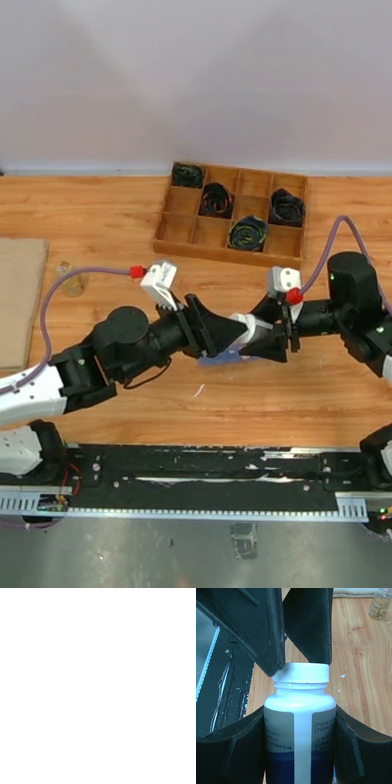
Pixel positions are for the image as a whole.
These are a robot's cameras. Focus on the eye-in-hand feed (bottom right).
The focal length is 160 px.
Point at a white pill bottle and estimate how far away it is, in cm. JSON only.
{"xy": [299, 727], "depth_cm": 8.9}
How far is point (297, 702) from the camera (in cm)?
9.0
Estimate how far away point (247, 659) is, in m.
0.414
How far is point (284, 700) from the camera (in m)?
0.092
